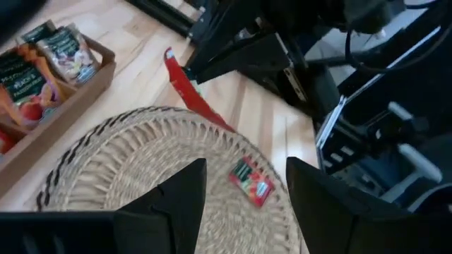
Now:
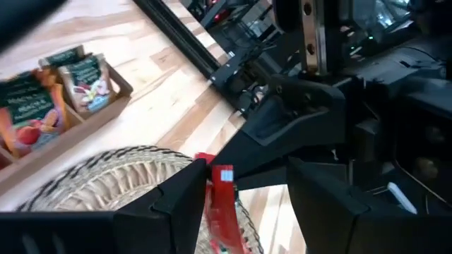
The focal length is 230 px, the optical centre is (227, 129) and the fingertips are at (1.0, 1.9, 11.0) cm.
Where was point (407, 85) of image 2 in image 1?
out of view
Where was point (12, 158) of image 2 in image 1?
[24, 130]
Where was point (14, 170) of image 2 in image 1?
[29, 141]
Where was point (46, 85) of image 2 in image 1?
[29, 59]
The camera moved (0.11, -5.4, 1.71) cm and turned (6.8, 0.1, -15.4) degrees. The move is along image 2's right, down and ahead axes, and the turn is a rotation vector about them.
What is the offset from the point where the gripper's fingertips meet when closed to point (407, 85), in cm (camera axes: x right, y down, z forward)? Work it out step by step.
Same point in image 1: out of view, so can't triangulate
Depth by eye ≈ 13.1 cm
Right of the camera ≈ 10.4 cm
Down from the camera ≈ -2.6 cm
Offset = (right, down, depth) - fingertips = (10.4, -2.6, 13.1) - (1.0, 1.9, 11.0) = (9.4, -4.5, 2.1) cm
Between the fingers? no
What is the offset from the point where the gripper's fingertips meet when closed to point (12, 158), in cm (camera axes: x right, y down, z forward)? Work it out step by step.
Same point in image 1: (24, 130)
Lens distortion: small
With the camera's turn undone = (24, 130) rotated by (-6.8, -0.1, 15.4) degrees = (28, 103)
Parallax in y = 103 - 158 = -55 px
Pixels from centre = 103 - 129 = -26 px
Depth = (focal length · move down - pixels from centre · move ahead) / parallax = (230 · (-5.4) - (-26) · 1.71) / (-55) = (-1242 - (-44.46)) / (-55) = -1197.54 / (-55) = 21.8 cm
Right of the camera ≈ -20.7 cm
Down from the camera ≈ 2.8 cm
Offset = (right, down, depth) - fingertips = (-20.7, 2.8, 21.8) - (1.0, 1.9, 11.0) = (-21.7, 0.9, 10.8) cm
Between the fingers? no
